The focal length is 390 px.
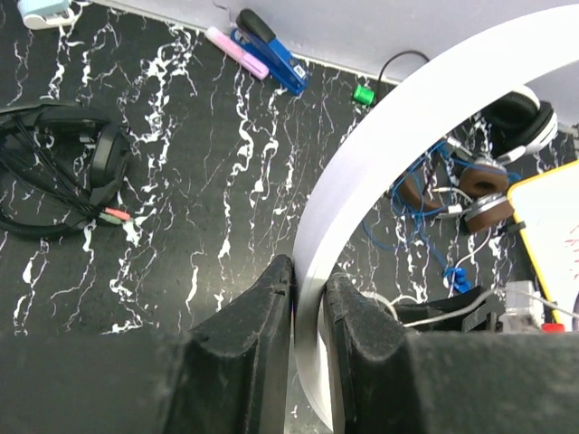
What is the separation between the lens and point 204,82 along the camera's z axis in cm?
63.2

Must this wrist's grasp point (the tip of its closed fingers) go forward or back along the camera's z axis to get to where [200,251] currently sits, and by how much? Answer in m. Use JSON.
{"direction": "forward", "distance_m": 0.410}

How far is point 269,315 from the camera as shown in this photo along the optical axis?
91 mm

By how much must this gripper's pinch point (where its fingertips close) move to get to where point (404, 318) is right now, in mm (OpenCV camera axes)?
(136, 107, 326)

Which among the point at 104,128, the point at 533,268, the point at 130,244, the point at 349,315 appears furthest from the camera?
the point at 533,268

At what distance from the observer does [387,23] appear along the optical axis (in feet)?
2.082

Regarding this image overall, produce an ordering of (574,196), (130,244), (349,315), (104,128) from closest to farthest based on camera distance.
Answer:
(349,315)
(104,128)
(130,244)
(574,196)

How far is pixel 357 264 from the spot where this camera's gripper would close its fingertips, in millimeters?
479

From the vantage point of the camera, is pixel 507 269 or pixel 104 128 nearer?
pixel 104 128

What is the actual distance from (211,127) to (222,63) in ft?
0.393

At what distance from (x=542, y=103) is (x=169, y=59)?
0.671 meters

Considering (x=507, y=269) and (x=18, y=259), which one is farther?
(x=507, y=269)

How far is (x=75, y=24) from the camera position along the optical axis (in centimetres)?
60.2

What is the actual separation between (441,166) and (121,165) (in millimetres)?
534

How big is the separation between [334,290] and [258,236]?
48.2 cm

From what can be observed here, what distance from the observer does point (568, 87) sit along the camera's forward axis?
2.420 ft

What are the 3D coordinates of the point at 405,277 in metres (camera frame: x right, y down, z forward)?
(0.191, 0.098, 0.629)

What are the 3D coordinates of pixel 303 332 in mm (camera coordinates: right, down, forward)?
(5, 36, 122)

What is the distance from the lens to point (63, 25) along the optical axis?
0.597m

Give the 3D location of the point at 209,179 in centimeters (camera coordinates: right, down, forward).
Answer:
(-11.8, -5.6, 59.0)

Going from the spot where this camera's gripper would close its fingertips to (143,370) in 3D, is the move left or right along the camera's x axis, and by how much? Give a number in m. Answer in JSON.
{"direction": "left", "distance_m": 0.019}

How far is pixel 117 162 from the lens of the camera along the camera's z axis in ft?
1.668

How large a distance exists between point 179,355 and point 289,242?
558 millimetres

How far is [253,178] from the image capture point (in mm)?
609

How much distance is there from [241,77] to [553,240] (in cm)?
60.7

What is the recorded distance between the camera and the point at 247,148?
24.39 inches

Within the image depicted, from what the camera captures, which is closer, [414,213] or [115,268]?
[115,268]
